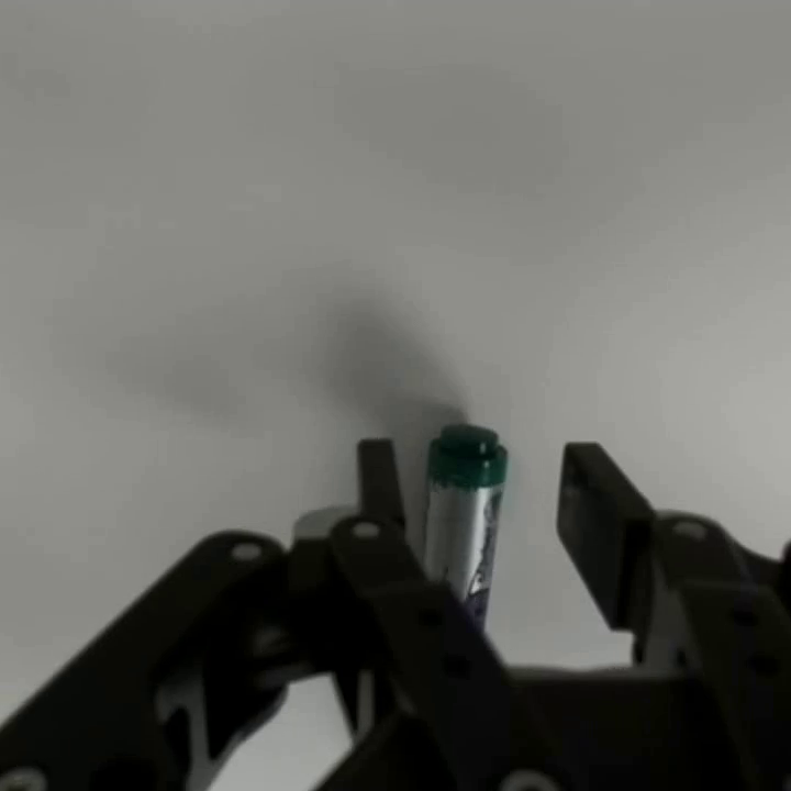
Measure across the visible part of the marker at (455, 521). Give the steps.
Real span ≈ 1.7 cm
Endpoints: (426, 519), (497, 526)
Span in pixels = √((497 - 426)² + (526 - 519)²) = 71 px
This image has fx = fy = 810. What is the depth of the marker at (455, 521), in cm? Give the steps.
Distance from the camera = focal length × real span / span in pixels = 810 × 1.7 / 71 = 19.4 cm
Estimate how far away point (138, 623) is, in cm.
10.3
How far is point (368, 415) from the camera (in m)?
0.206
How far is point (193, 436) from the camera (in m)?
0.205
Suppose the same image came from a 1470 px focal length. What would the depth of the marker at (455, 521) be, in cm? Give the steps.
Distance from the camera = focal length × real span / span in pixels = 1470 × 1.7 / 71 = 35.2 cm
